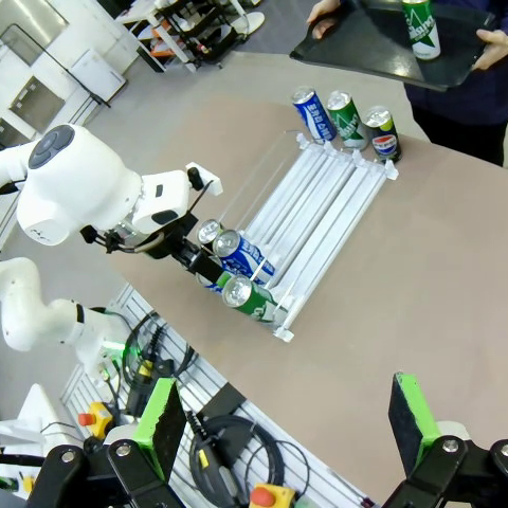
- the green can at 246,296 width estimate: 2 inches
- lens-to-green can at 246,296 distance: 22 inches
